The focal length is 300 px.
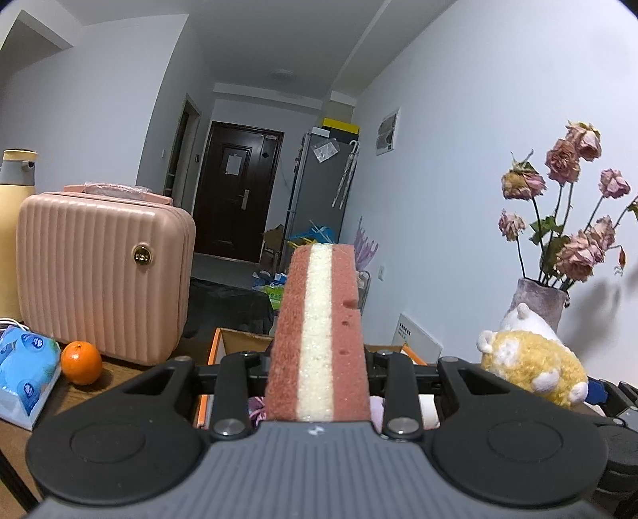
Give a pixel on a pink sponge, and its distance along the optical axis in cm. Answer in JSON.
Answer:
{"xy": [319, 331], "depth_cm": 10.1}

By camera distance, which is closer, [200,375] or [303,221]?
[200,375]

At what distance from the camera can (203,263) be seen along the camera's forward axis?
4118mm

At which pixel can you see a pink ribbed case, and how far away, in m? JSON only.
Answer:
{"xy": [99, 275], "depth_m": 0.328}

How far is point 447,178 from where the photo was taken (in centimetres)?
131.6

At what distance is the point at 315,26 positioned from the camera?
6.853 feet

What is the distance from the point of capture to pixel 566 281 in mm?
448

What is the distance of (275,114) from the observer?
167.67 inches

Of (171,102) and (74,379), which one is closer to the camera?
(74,379)

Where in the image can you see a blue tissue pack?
(24, 371)

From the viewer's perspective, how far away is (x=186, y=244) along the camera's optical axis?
0.408 meters

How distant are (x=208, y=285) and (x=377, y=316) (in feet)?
3.615

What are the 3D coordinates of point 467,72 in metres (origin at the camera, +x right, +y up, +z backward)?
(0.756, 0.974, -1.122)

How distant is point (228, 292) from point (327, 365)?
3.846 ft

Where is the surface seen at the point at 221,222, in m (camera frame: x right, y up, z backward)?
(-1.513, 0.694, -4.539)

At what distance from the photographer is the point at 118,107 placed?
1.963 m

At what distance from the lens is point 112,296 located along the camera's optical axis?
0.338 m

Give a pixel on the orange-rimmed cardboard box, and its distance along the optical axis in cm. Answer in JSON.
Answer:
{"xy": [233, 342], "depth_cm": 44.7}

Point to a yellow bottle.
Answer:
[14, 223]

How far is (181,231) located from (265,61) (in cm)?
360.0

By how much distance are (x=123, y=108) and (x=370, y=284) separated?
8.576 feet

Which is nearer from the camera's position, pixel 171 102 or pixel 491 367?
pixel 491 367

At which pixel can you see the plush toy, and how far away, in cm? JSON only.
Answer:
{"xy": [530, 363], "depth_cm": 13.5}
